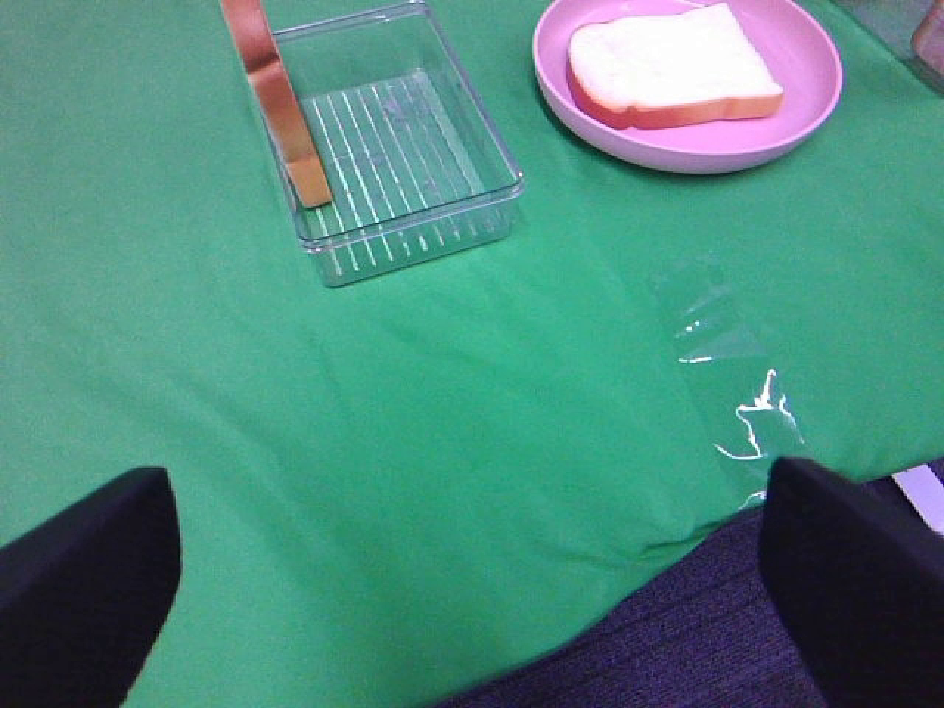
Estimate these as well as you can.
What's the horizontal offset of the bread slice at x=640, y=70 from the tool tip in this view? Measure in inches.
Estimate: 4.9 in to the right.
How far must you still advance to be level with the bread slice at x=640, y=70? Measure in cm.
Around 42.6 cm to go.
